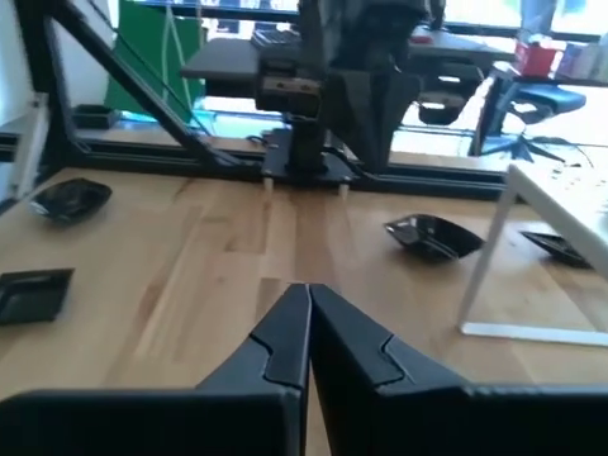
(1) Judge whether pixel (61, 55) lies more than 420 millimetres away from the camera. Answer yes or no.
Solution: Yes.
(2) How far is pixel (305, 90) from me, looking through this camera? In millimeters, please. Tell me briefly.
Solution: Its depth is about 341 millimetres.
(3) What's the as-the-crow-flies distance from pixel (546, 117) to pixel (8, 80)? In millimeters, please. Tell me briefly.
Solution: 3919 millimetres
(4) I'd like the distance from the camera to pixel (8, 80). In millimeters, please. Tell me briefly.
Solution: I'd estimate 2857 millimetres.
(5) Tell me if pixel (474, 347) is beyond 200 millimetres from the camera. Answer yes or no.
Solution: Yes.
